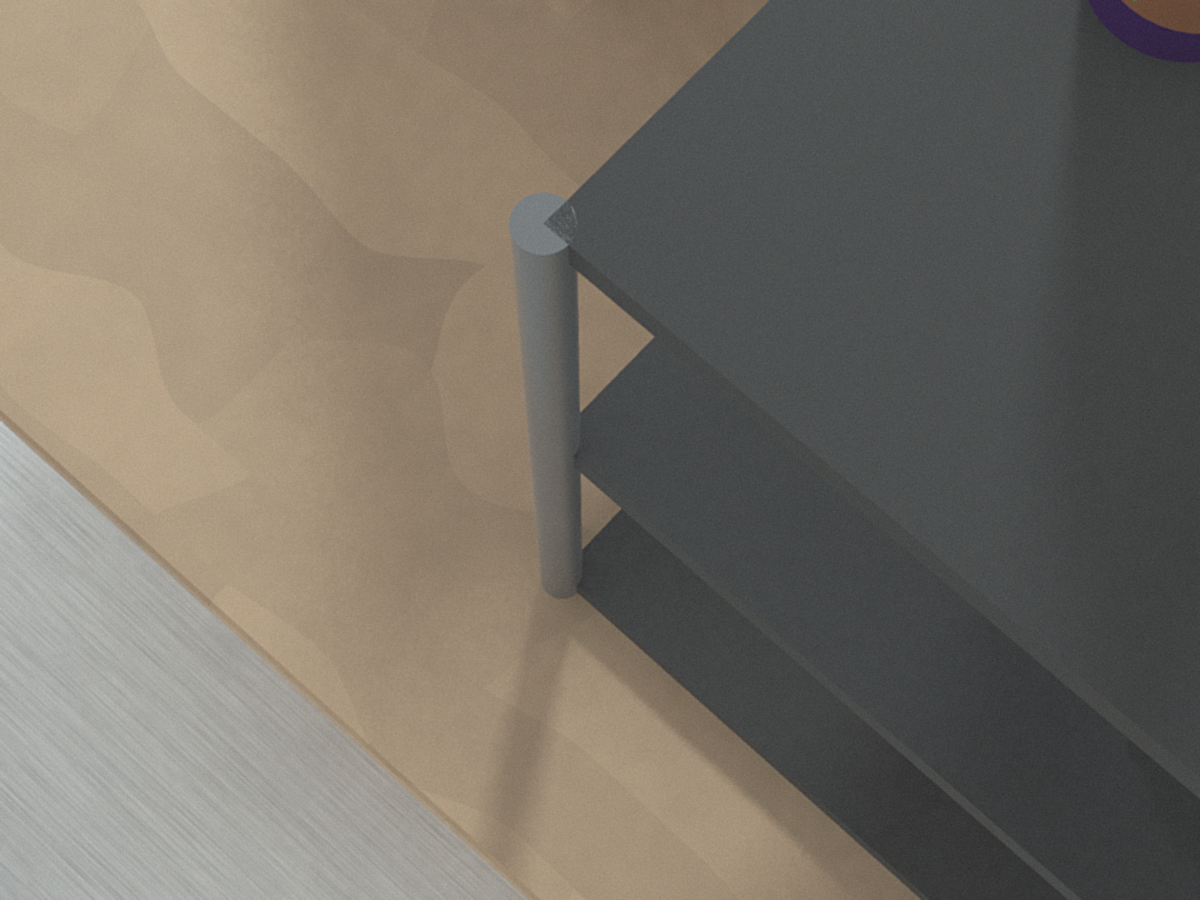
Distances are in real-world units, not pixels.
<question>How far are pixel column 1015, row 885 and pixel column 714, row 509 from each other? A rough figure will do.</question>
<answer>24cm</answer>
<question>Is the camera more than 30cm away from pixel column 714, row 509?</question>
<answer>yes</answer>
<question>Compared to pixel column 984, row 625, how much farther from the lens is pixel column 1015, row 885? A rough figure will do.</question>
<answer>14cm</answer>
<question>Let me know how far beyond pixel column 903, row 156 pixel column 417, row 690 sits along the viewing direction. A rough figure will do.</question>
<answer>32cm</answer>
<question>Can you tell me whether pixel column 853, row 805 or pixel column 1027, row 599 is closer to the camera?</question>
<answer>pixel column 1027, row 599</answer>
